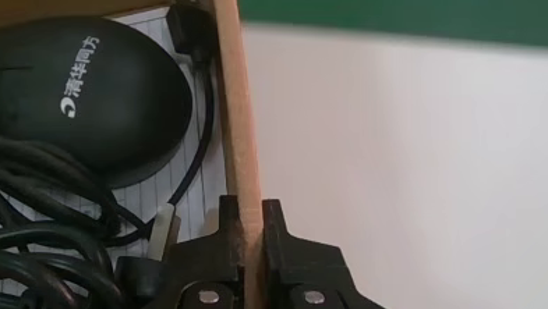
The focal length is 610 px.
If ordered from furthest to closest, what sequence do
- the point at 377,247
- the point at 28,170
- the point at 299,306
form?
the point at 377,247 > the point at 28,170 > the point at 299,306

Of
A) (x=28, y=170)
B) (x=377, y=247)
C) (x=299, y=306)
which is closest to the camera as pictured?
(x=299, y=306)

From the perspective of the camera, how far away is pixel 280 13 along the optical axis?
27.9cm

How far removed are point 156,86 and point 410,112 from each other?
0.11 metres

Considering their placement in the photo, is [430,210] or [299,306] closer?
[299,306]

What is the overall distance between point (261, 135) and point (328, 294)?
146mm

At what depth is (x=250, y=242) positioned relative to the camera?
0.14m

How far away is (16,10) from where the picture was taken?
0.23 m

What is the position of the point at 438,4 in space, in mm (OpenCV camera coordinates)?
(70, -64, 275)

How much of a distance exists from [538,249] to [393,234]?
0.170ft

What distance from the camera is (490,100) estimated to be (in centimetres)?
25.5

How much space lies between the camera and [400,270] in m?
0.23

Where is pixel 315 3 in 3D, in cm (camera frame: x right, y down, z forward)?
(1.8, -6.6, 28.0)

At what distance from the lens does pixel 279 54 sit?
0.888ft

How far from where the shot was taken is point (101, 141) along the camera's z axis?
0.19 metres

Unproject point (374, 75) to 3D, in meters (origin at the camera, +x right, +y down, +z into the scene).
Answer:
(0.041, -0.032, 0.263)

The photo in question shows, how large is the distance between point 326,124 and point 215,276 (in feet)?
0.47

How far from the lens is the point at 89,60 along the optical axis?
0.629ft

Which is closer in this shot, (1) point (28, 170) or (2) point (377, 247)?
(1) point (28, 170)

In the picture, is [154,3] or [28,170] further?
[154,3]

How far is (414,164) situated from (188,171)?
0.304ft

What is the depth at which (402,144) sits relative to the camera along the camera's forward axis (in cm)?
25.0

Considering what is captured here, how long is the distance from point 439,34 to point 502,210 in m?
0.08
